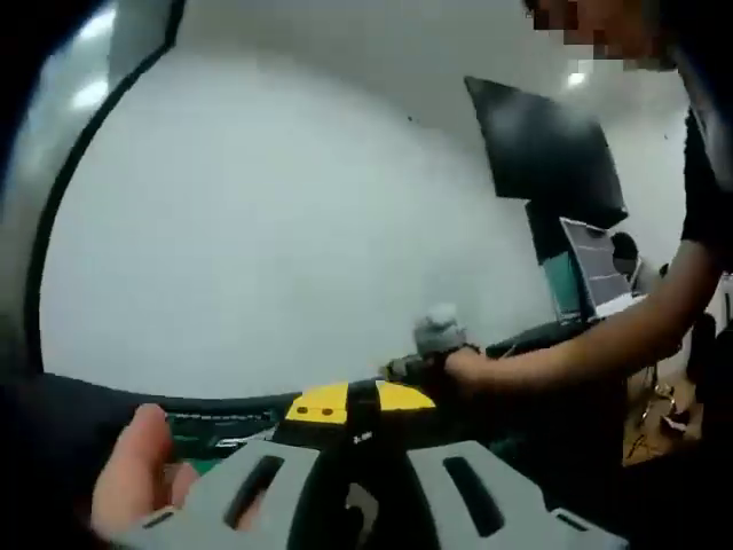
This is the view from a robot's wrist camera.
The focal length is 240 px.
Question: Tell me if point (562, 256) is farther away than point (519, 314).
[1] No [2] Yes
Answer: 1

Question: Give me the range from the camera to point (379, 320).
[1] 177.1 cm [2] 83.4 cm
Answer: 2

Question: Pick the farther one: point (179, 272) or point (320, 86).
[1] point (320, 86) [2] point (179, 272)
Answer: 1

